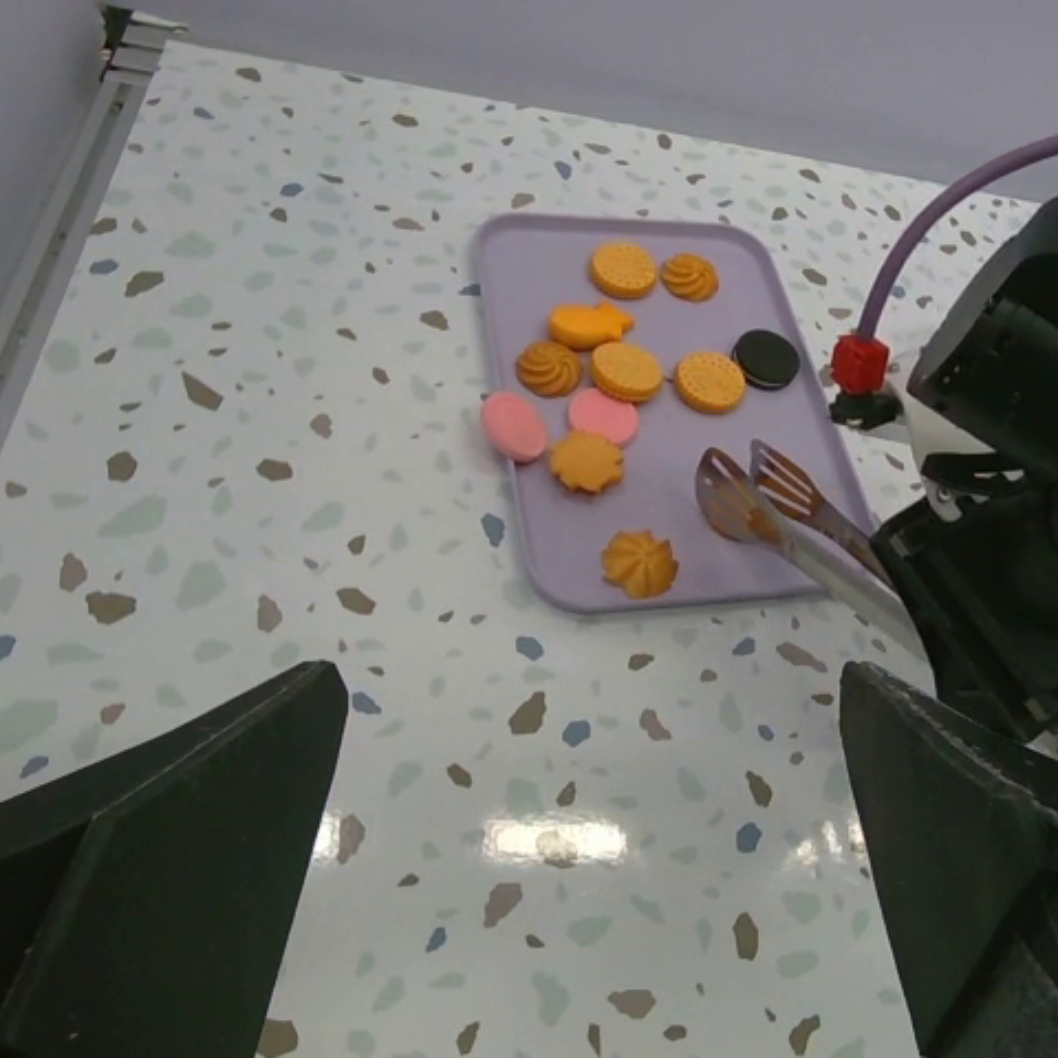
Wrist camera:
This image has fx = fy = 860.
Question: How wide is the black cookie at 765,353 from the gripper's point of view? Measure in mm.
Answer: 45mm

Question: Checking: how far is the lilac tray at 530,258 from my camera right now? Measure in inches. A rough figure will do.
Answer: 24in

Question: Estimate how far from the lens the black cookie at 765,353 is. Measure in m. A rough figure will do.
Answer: 0.59m

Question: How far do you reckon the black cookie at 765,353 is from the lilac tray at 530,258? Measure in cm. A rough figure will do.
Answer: 18cm

